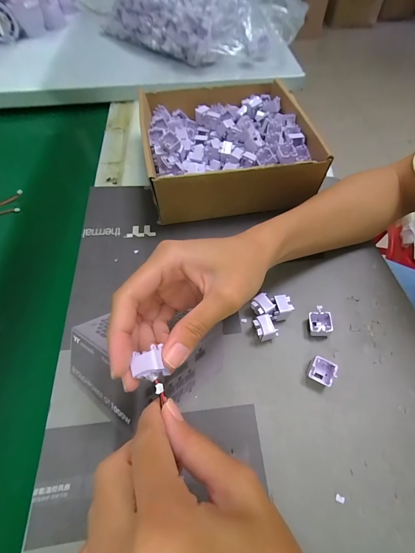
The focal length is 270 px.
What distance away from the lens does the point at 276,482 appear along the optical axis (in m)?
0.206

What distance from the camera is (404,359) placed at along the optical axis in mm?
255

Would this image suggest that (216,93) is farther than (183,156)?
Yes

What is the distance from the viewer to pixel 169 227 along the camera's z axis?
338 mm

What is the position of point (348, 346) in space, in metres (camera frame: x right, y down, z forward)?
(0.136, 0.067, 0.260)

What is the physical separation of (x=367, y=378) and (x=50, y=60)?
82.1 cm

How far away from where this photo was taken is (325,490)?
0.202m

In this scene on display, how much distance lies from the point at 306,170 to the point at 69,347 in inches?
12.07

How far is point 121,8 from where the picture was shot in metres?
0.544

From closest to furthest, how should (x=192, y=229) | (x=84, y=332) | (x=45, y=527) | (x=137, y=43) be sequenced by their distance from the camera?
(x=45, y=527) → (x=84, y=332) → (x=192, y=229) → (x=137, y=43)

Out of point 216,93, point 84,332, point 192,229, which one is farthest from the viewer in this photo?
point 216,93

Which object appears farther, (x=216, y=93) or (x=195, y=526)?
(x=216, y=93)

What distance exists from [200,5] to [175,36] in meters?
0.068

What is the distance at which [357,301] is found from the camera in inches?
11.27

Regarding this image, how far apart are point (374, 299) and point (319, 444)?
159mm

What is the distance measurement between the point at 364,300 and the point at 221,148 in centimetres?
25.3

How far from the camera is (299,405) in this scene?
23.3 cm

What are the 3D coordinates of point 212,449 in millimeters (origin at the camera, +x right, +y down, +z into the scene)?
(3, 90, 143)

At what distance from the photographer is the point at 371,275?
31.1 centimetres

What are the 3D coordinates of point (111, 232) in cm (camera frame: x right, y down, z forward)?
(-11.4, -5.2, 33.3)

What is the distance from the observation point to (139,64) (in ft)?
1.856

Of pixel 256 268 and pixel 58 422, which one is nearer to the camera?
pixel 256 268

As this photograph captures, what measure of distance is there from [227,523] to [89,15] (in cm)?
90.8
